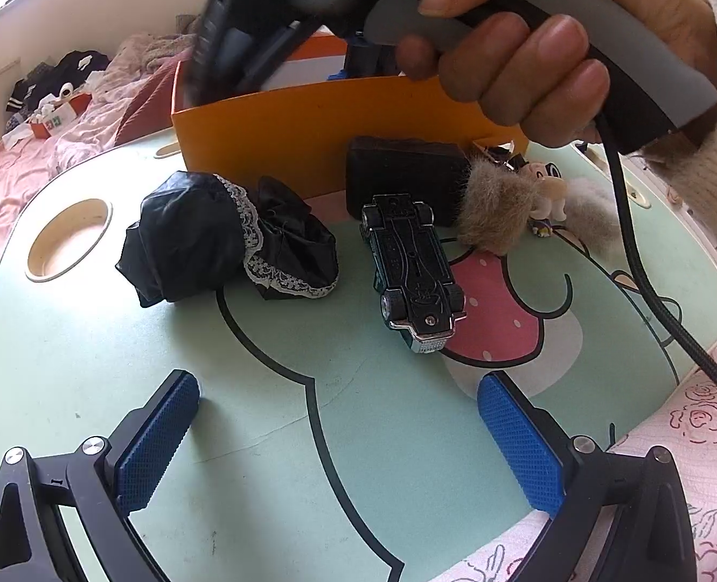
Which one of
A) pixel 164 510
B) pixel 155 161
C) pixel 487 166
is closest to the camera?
pixel 164 510

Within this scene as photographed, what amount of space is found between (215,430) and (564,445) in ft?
0.354

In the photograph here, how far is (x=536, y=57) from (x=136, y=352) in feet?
0.569

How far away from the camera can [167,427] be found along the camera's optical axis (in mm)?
80

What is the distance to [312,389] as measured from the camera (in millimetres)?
115

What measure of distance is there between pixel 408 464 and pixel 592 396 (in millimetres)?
88

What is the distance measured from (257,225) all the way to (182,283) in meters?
0.035

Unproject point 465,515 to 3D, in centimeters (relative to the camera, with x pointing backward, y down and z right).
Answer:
(-8.9, 7.5, 3.7)

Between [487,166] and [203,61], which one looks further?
[487,166]

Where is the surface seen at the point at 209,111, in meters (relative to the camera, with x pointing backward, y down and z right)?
(-0.115, -0.075, -0.062)

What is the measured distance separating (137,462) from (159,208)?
0.081 meters

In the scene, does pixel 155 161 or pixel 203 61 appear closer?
pixel 203 61

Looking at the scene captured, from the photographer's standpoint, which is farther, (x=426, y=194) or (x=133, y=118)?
(x=133, y=118)

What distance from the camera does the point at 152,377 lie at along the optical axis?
0.362 feet

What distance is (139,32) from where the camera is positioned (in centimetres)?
74.2

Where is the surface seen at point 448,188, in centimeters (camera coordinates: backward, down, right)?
(-14.8, -4.8, 4.3)

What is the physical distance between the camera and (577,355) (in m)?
0.127

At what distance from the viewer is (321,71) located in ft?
0.737

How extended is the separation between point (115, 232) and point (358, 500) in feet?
0.617

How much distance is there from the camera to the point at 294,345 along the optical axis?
0.125 m

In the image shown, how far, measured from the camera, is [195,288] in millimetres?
116

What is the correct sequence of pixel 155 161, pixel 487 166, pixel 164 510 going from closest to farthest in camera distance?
1. pixel 164 510
2. pixel 487 166
3. pixel 155 161

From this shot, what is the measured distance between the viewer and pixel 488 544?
81 millimetres
